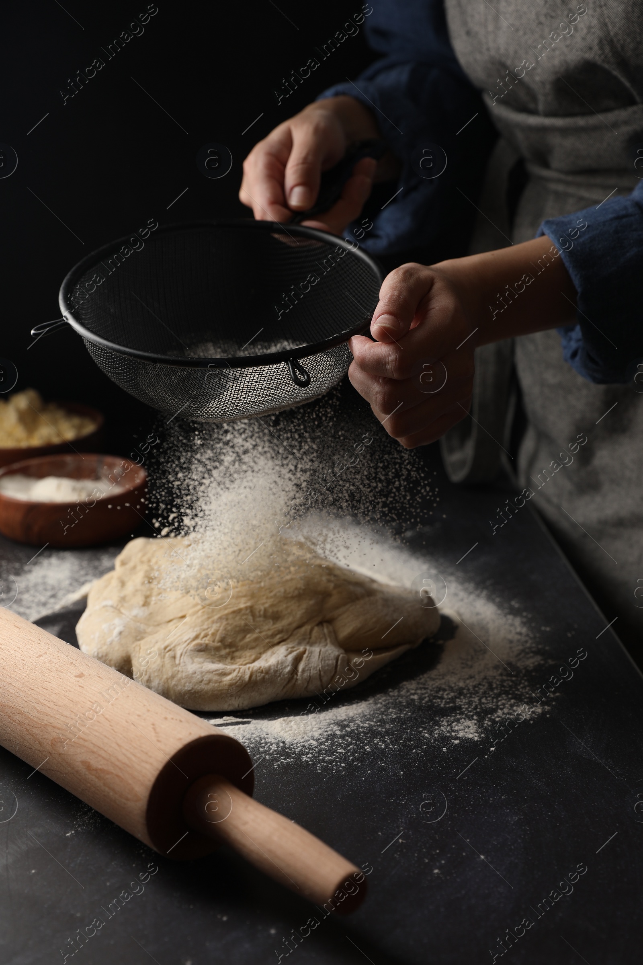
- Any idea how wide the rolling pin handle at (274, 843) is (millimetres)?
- roughly 26 mm
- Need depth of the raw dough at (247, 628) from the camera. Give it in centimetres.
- roughly 68.4 cm
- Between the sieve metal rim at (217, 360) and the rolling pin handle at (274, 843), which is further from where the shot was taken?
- the sieve metal rim
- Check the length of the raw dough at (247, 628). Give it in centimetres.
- roughly 22.0 cm
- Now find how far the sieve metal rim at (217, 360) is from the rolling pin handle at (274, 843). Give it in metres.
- roughly 0.251 m
